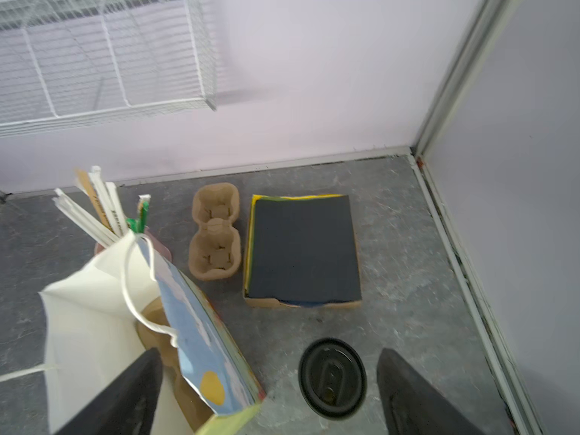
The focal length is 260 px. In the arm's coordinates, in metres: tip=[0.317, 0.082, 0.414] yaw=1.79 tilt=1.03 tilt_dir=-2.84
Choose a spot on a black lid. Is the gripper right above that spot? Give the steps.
Black lid: pixel (331, 364)
Going straight down, the gripper lands at: (297, 383)
Gap right in the image ~ 0.050 m
Gap up in the image ~ 0.018 m
Image right, in the arm's axes = (cos(yaw), sin(yaw)) = (cos(1.79), sin(1.79)) = (-0.217, 0.976)
Image up, in the arm's axes = (-sin(yaw), cos(yaw)) = (-0.976, -0.217)
Move = gap right * image right + gap up * image up = 0.050 * (-0.217, 0.976) + 0.018 * (-0.976, -0.217) = (-0.028, 0.045) m
Goal = tip + move = (0.317, 0.082) + (-0.028, 0.045) = (0.289, 0.127) m
Length of the move = sqrt((-0.028)**2 + 0.045**2) = 0.053 m
Lined up (within 0.02 m)? 0.053 >= 0.02, so no
